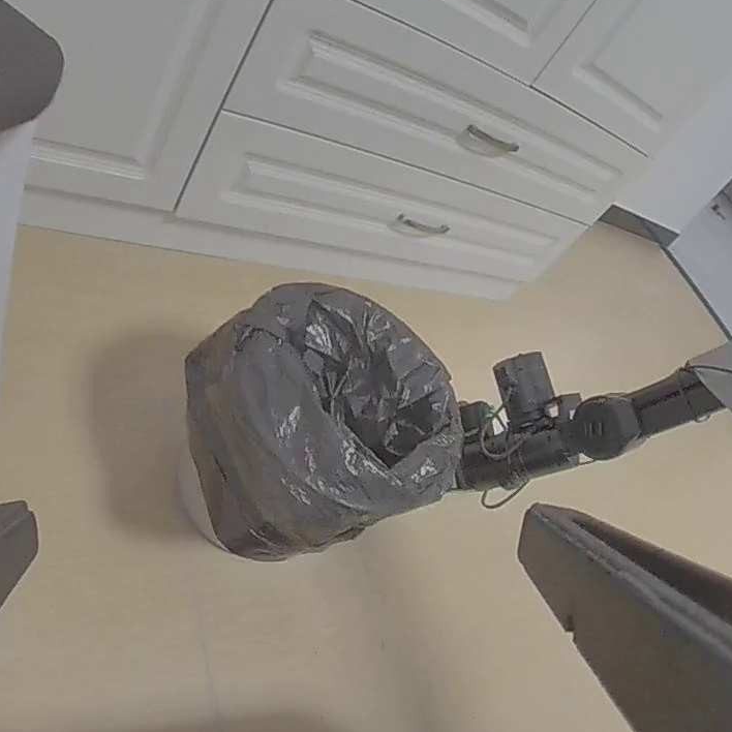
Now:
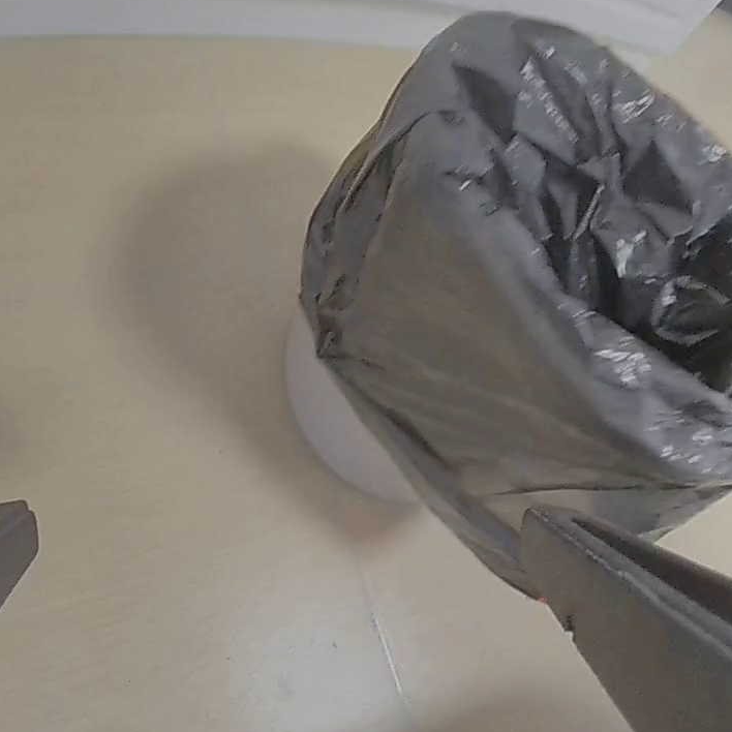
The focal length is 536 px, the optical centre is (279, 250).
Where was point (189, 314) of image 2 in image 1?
[119, 427]
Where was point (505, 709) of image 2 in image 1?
[288, 722]
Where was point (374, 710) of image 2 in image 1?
[192, 693]
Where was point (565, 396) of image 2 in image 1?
[260, 461]
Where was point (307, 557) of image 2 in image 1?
[164, 583]
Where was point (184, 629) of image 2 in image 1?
[81, 608]
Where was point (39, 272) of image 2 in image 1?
[33, 384]
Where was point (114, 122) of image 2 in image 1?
[93, 299]
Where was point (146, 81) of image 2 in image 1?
[118, 274]
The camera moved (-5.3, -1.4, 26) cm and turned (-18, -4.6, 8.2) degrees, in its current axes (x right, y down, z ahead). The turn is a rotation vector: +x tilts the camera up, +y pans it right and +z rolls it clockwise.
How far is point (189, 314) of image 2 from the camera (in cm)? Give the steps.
Match in image 1: (119, 427)
Lens distortion: too large to triangulate
Depth by eye ≈ 37.6 cm
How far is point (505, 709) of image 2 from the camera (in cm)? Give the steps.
Match in image 1: (288, 722)
Lens distortion: too large to triangulate
Depth by eye ≈ 28.6 cm
